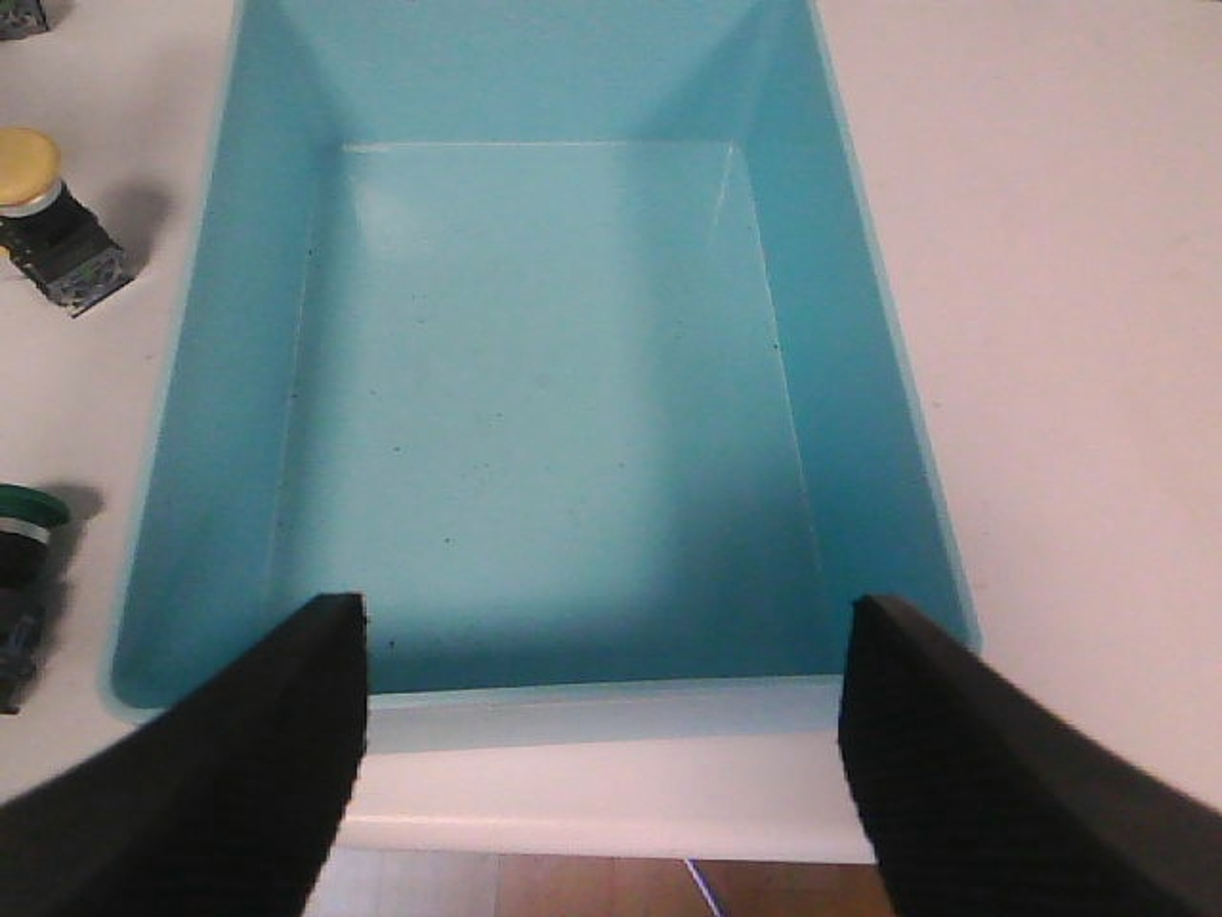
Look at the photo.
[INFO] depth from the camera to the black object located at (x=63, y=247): 39.6cm
